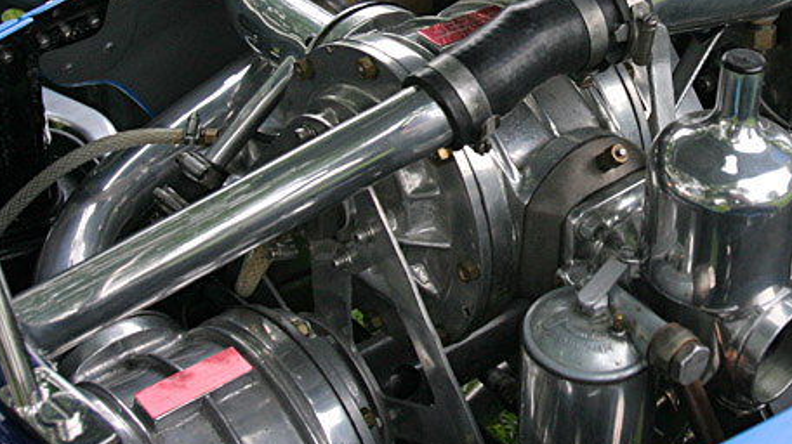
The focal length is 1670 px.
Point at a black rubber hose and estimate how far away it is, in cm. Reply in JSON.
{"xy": [520, 54], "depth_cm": 107.7}
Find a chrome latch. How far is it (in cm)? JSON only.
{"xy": [65, 422], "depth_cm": 93.8}
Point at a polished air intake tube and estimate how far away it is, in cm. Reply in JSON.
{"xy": [341, 158], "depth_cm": 103.8}
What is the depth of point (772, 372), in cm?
111.3
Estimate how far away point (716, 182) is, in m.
1.09
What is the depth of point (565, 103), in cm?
126.5
